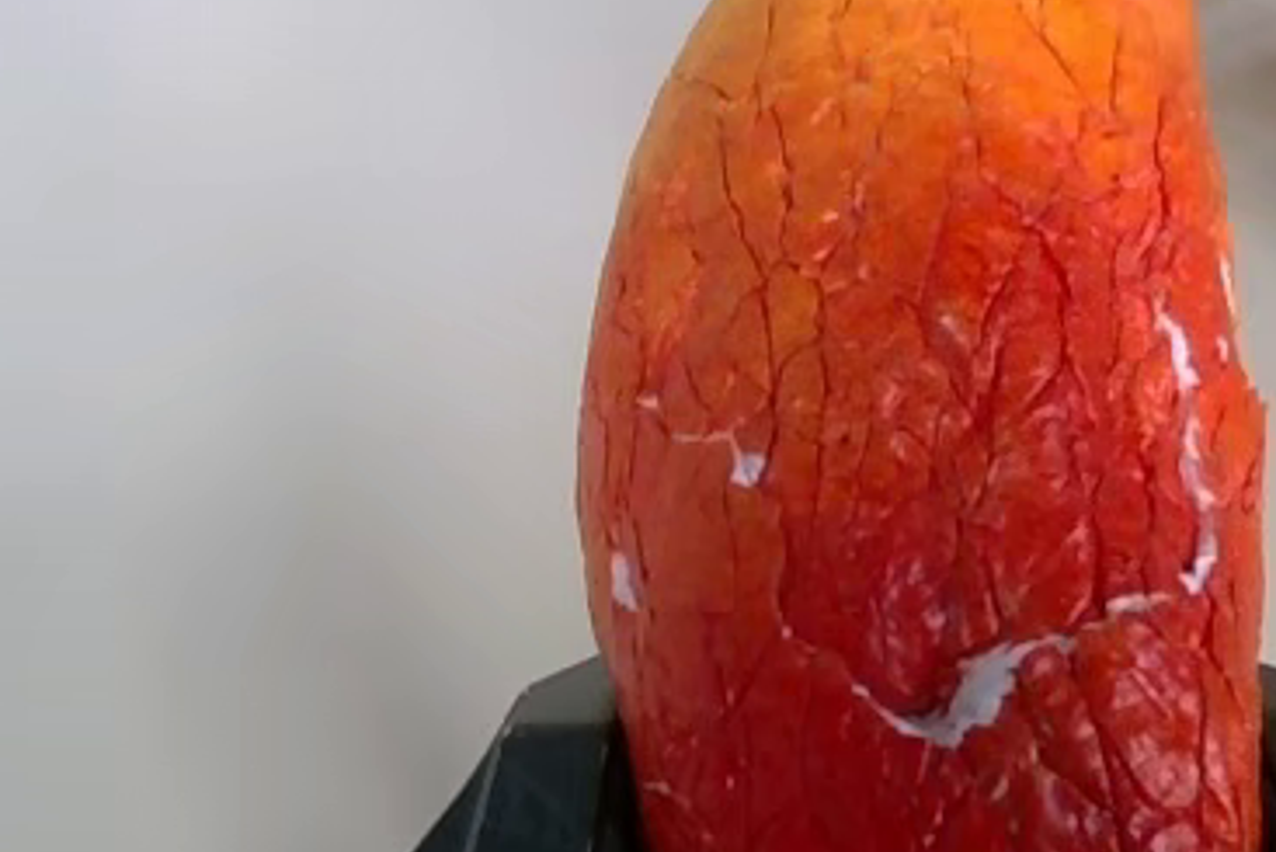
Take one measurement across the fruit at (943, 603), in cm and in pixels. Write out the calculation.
Real size ≈ 3.5 cm
Edge pixels: (589, 603), (1260, 603)
Size in the image = 1260 - 589 = 671 px
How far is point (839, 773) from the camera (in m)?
0.063
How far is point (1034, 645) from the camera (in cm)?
6.3
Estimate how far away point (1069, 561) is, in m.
0.064
